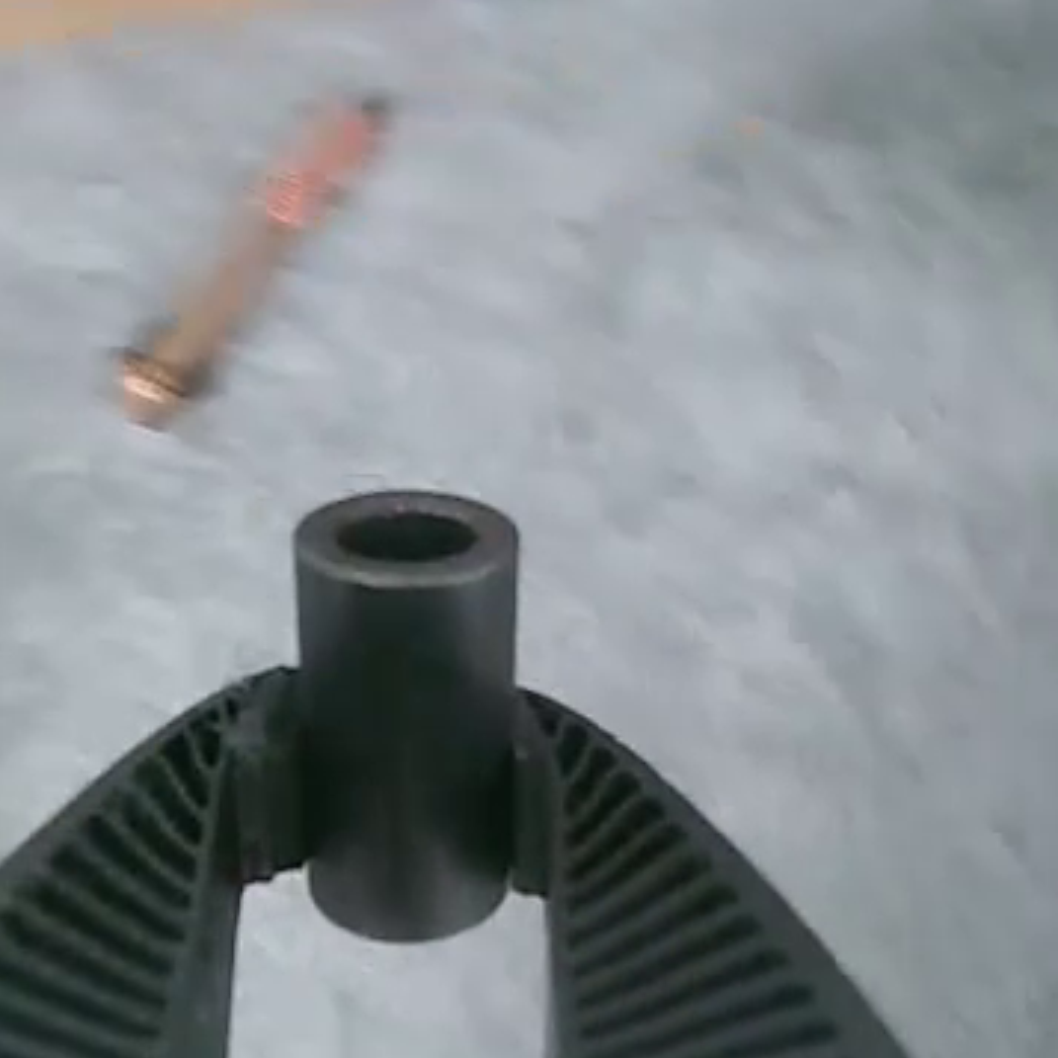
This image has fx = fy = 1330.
<question>how far is it the copper-coloured bolt at (x=253, y=262) to the grey desk at (x=1053, y=383)</question>
<answer>159 mm</answer>
<question>How wide is the black sleeve at (x=404, y=650) where the fingers would close on it?</question>
<answer>20 mm</answer>
<question>What's the biggest dimension of the black sleeve at (x=404, y=650)?</question>
<answer>42 mm</answer>
